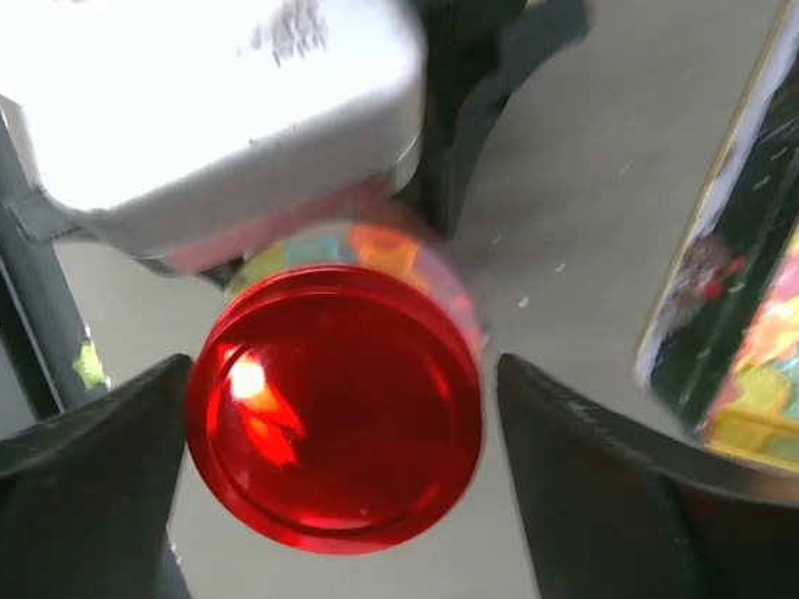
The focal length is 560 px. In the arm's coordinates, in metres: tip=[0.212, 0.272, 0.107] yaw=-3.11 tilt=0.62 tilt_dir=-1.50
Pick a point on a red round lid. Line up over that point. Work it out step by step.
Red round lid: pixel (333, 414)
Where the gripper would land: (345, 367)
Error right in the picture ≈ -0.001 m
Error up in the picture ≈ 0.002 m
Picture right, in the arm's axes = (cos(yaw), sin(yaw)) = (cos(-3.11), sin(-3.11)) = (-1.000, -0.032)
Picture up, in the arm's axes = (-sin(yaw), cos(yaw)) = (0.032, -1.000)
Move = error right × picture right + error up × picture up = -0.001 × (-1.000, -0.032) + 0.002 × (0.032, -1.000) = (0.001, -0.002) m
New position = tip + move = (0.212, 0.272) + (0.001, -0.002) = (0.213, 0.270) m
Length of the move = √(0.001² + (-0.002)²) = 0.002 m
Already lined up (within 0.02 m)? 0.002 < 0.02, so yes
